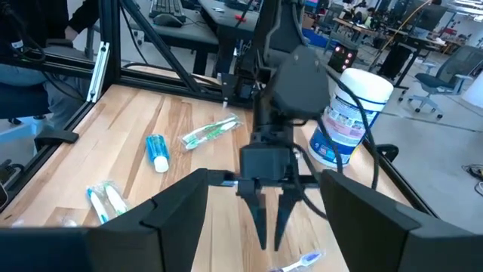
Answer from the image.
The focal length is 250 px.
[request] Relative to my fingertips, how far to the side is the toothbrush at x=307, y=260? Roughly is fine. Write numbers in words.
[reply] Nine centimetres to the right
[request] For the gripper to line up with the toothbrush at x=307, y=260, what vertical move in the gripper's own frame is needed? Roughly is fine. Write numbers in words.
[reply] Twenty-five centimetres down
[request] if the hand moves 9 centimetres straight ahead, does it still fall short of the toothbrush at x=307, y=260
[reply] Yes
